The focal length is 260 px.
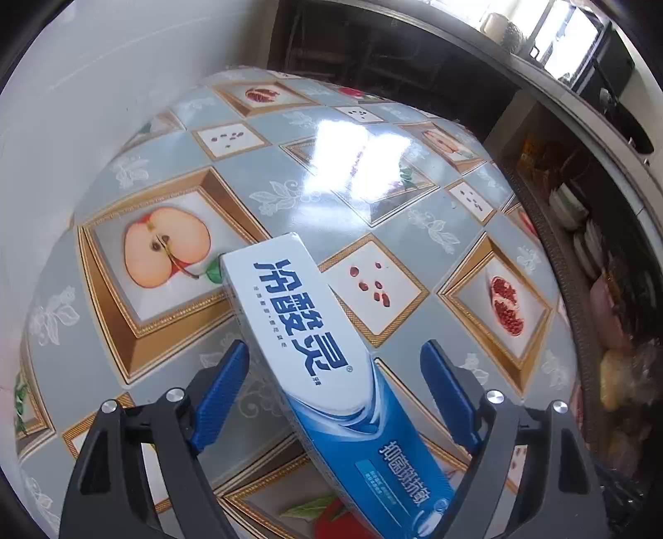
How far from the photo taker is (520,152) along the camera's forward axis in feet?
2.360

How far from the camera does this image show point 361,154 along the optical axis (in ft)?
0.867

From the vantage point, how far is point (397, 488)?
0.087 m

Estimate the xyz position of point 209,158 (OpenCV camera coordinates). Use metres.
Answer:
(-0.115, -0.114, 0.202)

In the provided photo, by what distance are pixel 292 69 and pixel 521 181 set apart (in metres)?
1.252

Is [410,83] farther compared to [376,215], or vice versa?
[410,83]

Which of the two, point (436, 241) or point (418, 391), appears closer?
point (418, 391)

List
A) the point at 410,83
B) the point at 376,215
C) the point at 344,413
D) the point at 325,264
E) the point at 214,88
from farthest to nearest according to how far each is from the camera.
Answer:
the point at 410,83 > the point at 214,88 > the point at 376,215 > the point at 325,264 > the point at 344,413

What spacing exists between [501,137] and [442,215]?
0.906m

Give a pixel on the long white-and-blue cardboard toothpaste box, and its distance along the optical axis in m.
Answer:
(315,353), 0.114 m

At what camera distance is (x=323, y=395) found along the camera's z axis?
0.346 ft

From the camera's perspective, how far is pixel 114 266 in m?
0.127

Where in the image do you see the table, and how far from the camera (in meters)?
(290, 174), 0.217 meters

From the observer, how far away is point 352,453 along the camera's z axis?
9.4cm

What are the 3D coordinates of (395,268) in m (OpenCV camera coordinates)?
(0.049, -0.009, 0.193)

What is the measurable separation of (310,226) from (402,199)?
0.351ft

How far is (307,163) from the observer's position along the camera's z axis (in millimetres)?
231

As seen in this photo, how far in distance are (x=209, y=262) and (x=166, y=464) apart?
134 millimetres

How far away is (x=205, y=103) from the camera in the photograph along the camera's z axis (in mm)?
251
